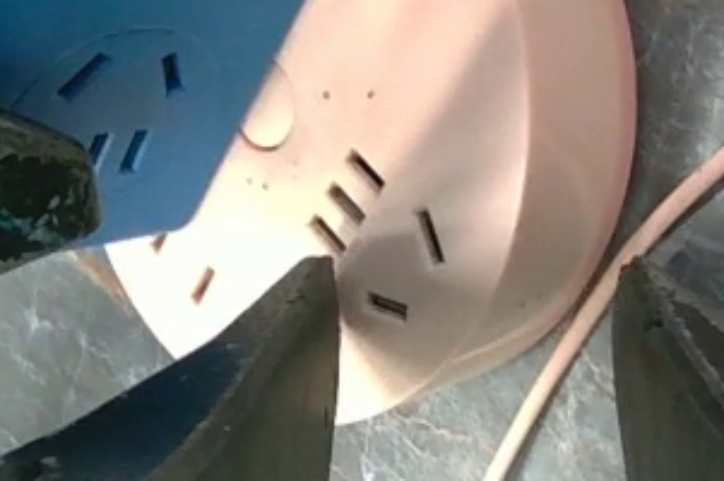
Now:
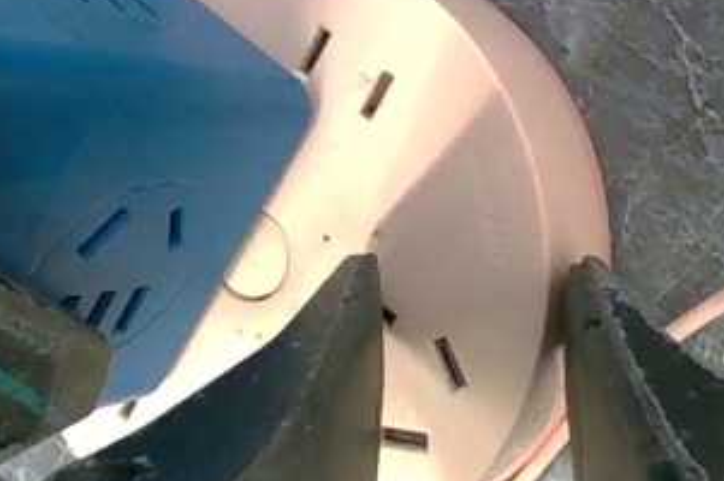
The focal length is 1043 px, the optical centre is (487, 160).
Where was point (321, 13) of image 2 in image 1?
out of view
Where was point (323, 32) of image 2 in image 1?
out of view
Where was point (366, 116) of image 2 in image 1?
out of view
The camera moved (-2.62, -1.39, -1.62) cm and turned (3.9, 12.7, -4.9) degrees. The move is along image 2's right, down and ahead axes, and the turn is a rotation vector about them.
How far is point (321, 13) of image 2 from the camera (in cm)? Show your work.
Same point in image 1: out of view, so can't triangulate
Estimated depth ≈ 15.7 cm
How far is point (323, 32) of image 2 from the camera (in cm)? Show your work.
Same point in image 1: out of view, so can't triangulate
Estimated depth ≈ 15.8 cm
